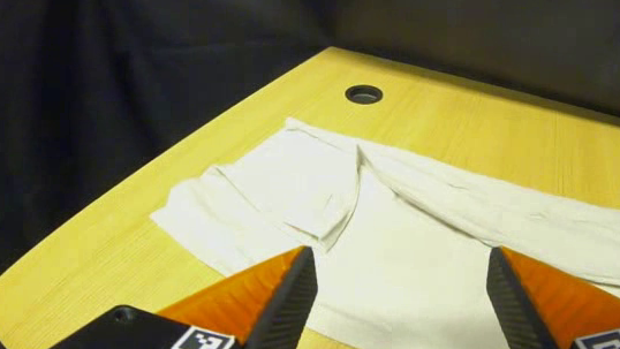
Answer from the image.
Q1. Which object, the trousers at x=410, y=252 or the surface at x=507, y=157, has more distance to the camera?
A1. The surface at x=507, y=157 is more distant.

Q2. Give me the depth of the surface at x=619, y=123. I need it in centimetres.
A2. The camera is 39.6 centimetres from the surface at x=619, y=123.

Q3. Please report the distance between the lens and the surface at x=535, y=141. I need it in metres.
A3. Estimated at 0.395 metres.

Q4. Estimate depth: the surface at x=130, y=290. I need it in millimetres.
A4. Somewhere near 307 millimetres.

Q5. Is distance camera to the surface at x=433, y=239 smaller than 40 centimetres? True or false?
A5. True

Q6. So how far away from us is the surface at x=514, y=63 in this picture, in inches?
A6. That's 17.2 inches.

